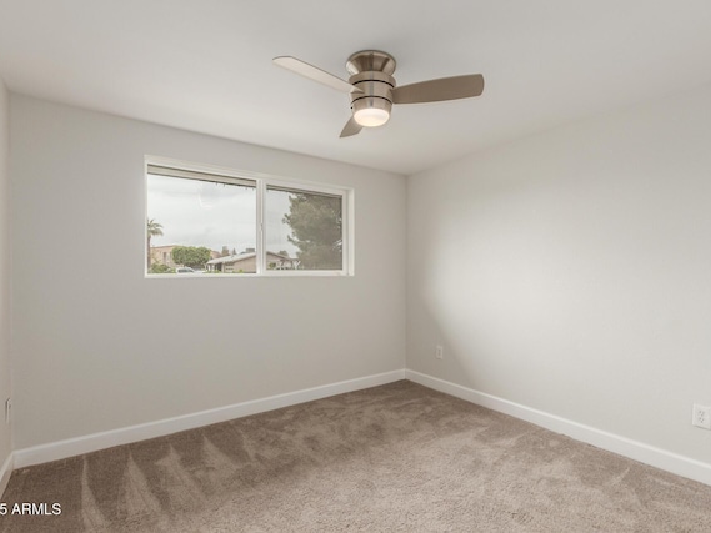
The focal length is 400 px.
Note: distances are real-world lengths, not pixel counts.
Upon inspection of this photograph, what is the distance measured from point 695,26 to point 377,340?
10.5 feet

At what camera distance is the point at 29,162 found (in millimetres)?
2447

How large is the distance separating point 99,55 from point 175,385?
2.10 m

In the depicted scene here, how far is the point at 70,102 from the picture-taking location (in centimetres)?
251

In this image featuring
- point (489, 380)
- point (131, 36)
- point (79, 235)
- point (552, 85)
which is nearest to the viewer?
point (131, 36)

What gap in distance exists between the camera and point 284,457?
249 centimetres

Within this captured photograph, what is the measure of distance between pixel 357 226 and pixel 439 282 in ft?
3.15

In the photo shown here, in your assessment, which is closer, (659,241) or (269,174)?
(659,241)

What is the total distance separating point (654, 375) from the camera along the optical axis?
2.30 metres

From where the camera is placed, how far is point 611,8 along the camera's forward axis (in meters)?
1.53

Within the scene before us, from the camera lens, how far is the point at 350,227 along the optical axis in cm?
387

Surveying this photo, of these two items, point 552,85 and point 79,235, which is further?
point 79,235

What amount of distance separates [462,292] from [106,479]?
285 cm

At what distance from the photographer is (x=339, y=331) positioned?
374 cm

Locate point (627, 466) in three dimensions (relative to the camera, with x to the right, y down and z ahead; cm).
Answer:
(163, 119, 229)

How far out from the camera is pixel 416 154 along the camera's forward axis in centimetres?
343

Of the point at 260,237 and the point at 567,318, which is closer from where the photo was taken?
the point at 567,318

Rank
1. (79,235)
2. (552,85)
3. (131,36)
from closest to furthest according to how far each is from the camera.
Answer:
(131,36) < (552,85) < (79,235)

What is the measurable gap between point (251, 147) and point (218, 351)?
1643mm

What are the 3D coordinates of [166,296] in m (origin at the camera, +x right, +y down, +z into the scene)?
(-1.34, 0.21, 2.88)

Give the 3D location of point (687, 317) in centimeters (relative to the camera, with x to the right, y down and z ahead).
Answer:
(189, 29, 217)

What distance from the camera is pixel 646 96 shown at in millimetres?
2266

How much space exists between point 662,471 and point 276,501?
2.20 meters
